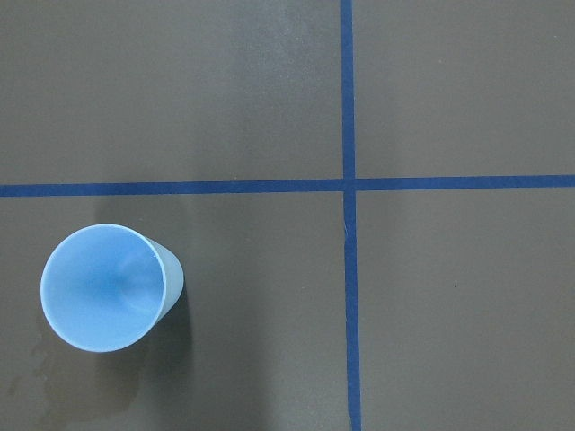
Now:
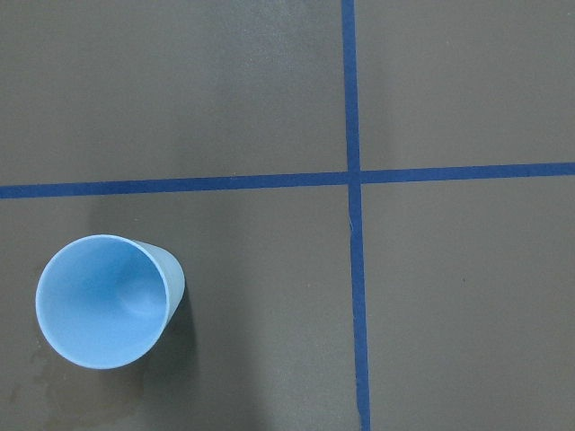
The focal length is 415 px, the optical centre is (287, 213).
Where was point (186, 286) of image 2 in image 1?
[185, 285]
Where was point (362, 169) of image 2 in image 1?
[357, 177]
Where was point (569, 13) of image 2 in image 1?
[554, 37]
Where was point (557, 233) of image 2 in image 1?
[547, 243]
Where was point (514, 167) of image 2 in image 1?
[503, 179]
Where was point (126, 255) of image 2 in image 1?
[129, 248]
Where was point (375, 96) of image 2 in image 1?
[371, 109]
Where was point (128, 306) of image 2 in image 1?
[127, 301]
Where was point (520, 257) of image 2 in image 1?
[511, 266]
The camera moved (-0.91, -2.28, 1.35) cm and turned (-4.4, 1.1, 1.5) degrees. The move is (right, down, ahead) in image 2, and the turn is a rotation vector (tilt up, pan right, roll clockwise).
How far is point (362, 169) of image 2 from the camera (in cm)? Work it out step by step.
In image 1: (357, 177)
Lens distortion: small
With the camera's turn undone = (357, 177) rotated by (4.4, -1.1, -1.5) degrees = (348, 143)
Parallax in y = 143 - 169 = -26 px
Pixels from centre = 143 - 213 = -70 px
Depth = (focal length * move down - pixels from centre * move ahead) / parallax = (415 * (-2.28) - (-70) * 1.35) / (-26) = (-946.2 - (-94.5)) / (-26) = -851.7 / (-26) = 32.8 cm
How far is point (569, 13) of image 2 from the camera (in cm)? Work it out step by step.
In image 1: (554, 37)
Lens distortion: small
With the camera's turn undone = (554, 37) rotated by (4.4, -1.1, -1.5) degrees = (547, -7)
Parallax in x = 547 - 569 = -22 px
Pixels from centre = 547 - 287 = 260 px
Depth = (focal length * move right - pixels from centre * move ahead) / parallax = (415 * (-0.91) - 260 * 1.35) / (-22) = (-377.65 - 351) / (-22) = -728.65 / (-22) = 33.1 cm
